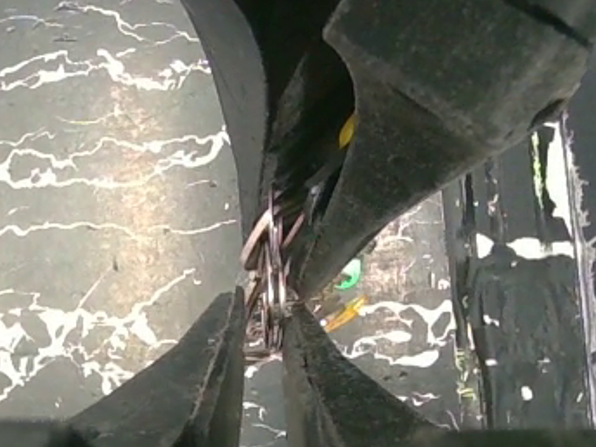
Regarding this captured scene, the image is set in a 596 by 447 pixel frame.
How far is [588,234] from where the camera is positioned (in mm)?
435

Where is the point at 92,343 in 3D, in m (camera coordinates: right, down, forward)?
(-0.123, 0.072, 0.401)

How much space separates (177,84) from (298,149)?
307mm

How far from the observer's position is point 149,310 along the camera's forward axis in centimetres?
40.6

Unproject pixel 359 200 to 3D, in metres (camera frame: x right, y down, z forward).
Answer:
(0.011, -0.004, 0.119)

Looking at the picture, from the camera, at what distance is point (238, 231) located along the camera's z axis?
1.366 feet

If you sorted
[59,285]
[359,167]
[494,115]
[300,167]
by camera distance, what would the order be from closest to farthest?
[494,115], [359,167], [300,167], [59,285]

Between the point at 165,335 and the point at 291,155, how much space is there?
0.293 metres

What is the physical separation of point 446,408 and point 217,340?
13.16 inches

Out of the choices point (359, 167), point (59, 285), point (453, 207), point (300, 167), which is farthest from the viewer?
point (453, 207)

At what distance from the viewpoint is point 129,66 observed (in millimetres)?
422

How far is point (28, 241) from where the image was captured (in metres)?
0.405

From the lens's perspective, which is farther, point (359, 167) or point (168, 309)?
point (168, 309)

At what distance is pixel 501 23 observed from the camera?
61 mm

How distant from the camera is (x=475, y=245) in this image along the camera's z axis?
431 mm

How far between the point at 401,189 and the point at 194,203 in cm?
31.7

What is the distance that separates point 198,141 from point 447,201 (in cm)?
16.1

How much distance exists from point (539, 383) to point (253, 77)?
0.370 meters

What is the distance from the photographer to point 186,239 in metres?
0.413

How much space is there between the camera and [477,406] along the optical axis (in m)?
0.420

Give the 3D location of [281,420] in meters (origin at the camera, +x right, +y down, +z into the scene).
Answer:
(-0.010, 0.118, 0.406)

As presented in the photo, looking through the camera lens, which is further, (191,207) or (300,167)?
(191,207)

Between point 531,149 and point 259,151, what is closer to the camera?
point 259,151
